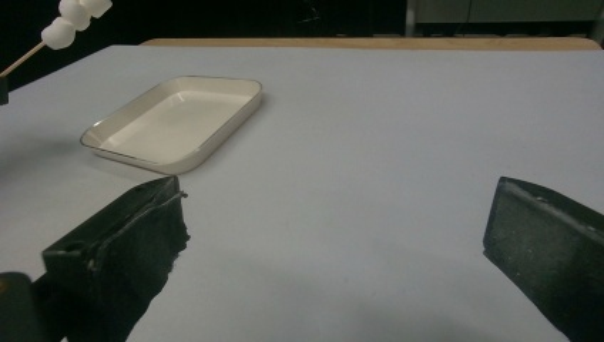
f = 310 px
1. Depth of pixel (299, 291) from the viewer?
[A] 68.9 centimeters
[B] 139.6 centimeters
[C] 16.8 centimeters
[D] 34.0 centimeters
C
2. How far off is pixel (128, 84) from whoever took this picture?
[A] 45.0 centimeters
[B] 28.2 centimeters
A
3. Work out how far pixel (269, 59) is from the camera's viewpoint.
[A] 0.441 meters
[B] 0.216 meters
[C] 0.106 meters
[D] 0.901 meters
A
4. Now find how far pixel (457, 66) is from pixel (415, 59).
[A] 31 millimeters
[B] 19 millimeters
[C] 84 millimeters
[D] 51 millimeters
D
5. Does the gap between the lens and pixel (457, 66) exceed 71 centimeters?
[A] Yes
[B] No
B
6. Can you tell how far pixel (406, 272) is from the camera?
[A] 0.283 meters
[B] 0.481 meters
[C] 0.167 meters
C
